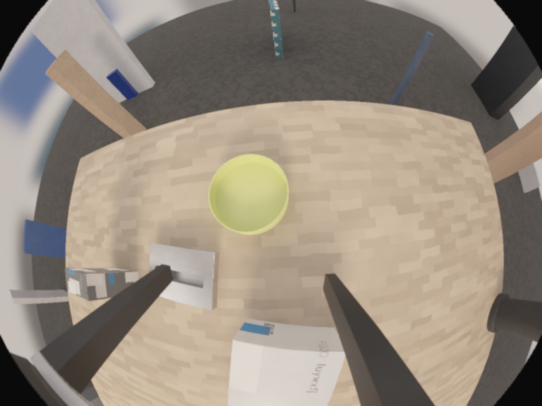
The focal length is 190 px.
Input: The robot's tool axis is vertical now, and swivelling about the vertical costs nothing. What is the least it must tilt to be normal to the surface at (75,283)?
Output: 0 deg.
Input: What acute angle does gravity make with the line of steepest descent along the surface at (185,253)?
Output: 90 deg.
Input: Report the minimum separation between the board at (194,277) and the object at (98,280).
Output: 3.5 cm.
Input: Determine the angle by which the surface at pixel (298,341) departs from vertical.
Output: 0 deg.
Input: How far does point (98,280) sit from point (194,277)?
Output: 13.7 cm.
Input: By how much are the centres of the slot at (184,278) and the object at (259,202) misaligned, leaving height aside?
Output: 13.8 cm.
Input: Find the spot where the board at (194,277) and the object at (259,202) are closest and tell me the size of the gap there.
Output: 3.4 cm.
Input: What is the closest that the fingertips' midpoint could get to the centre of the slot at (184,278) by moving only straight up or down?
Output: 11.2 cm.
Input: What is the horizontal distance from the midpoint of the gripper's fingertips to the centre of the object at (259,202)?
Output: 8.7 cm.
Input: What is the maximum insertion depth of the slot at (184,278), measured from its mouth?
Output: 1.4 cm.
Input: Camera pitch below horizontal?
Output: 75 deg.
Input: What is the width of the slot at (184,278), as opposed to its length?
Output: 1.6 cm.
